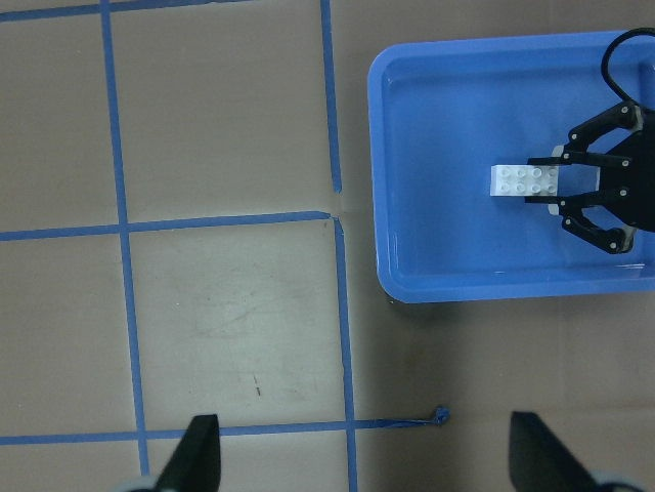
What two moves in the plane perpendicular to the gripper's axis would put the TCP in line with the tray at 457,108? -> Move 12.2 centimetres right and 16.7 centimetres up.
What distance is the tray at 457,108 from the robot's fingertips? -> About 42.7 centimetres from the tray at 457,108.
